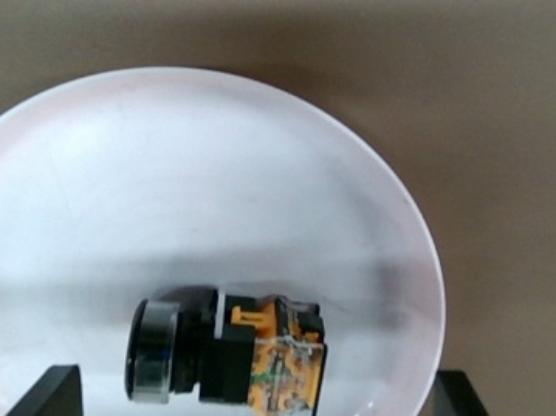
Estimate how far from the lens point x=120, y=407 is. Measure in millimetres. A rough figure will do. It's 246 mm away.
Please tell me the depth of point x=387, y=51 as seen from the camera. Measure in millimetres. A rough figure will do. Around 196 mm.
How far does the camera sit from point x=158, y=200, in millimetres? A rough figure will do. About 214 mm.
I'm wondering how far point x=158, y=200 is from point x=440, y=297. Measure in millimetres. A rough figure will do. 104 mm or so.
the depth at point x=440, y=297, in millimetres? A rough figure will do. Roughly 207 mm from the viewpoint.
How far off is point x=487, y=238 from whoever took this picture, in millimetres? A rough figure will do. About 219 mm.
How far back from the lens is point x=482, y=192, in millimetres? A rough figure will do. About 213 mm.
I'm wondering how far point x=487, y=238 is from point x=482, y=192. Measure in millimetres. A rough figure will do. roughly 19 mm
